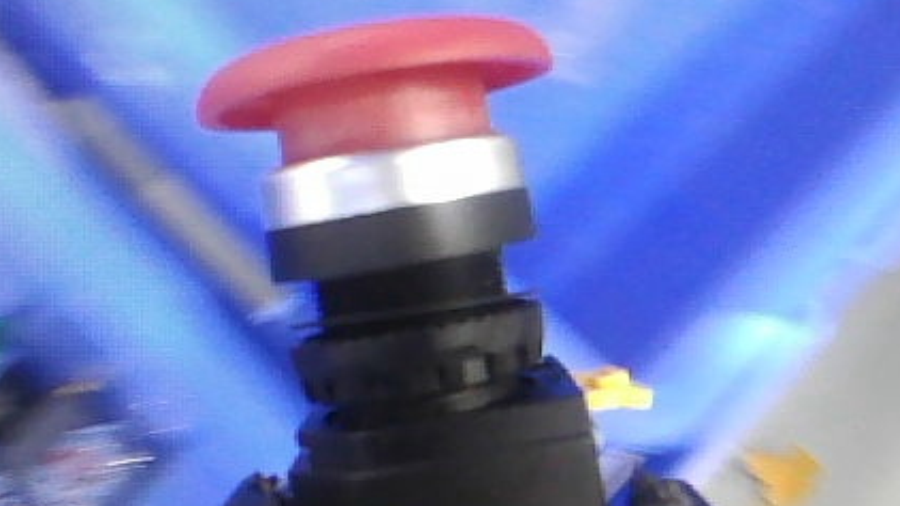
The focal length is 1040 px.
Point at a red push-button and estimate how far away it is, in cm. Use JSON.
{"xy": [384, 95], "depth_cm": 10.6}
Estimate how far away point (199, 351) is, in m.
0.223
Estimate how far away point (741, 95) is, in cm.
45.9
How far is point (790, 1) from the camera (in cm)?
48.0
